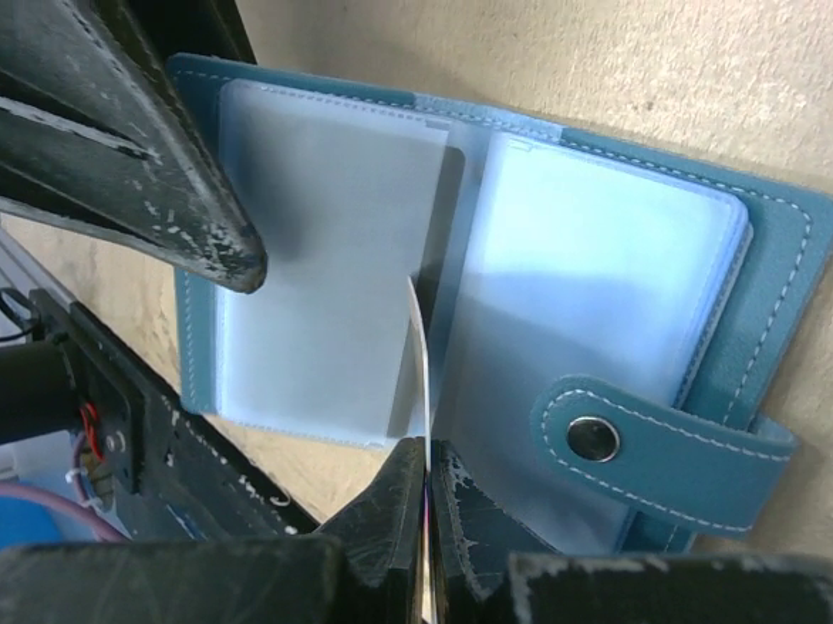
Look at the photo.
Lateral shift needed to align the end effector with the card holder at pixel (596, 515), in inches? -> Close to 1.5 in right.
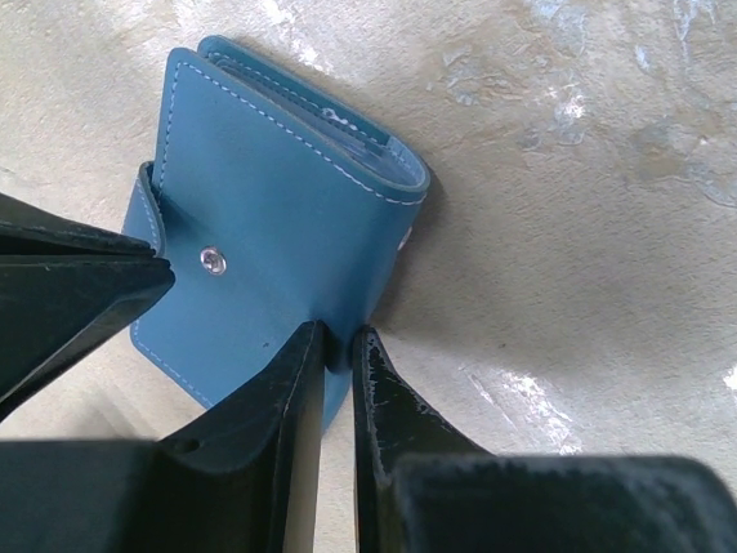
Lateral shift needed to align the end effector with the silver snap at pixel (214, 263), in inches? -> Close to 1.4 in left.
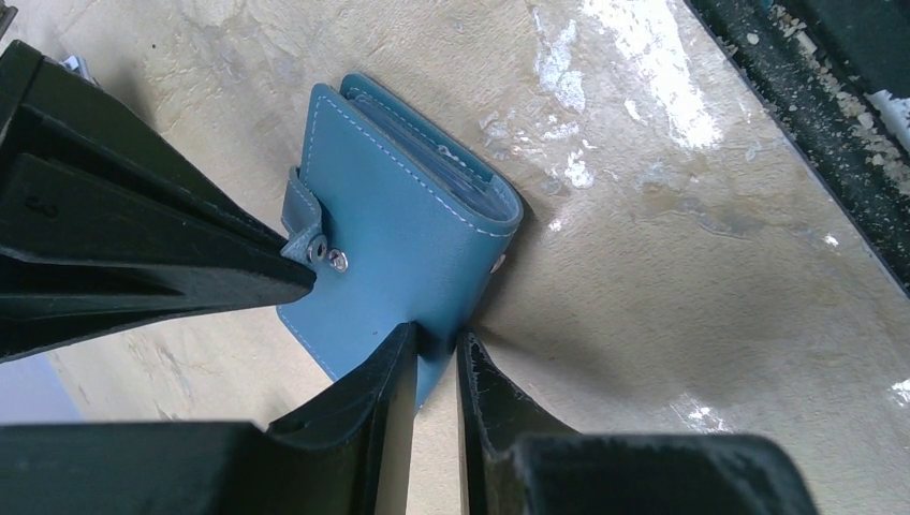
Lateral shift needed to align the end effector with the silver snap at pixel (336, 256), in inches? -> Close to 1.4 in left.
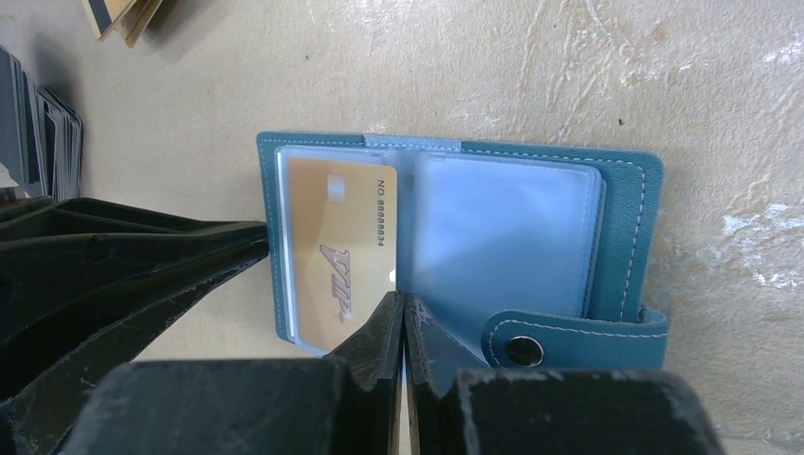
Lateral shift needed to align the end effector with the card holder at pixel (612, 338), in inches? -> Close to 2.1 in right.
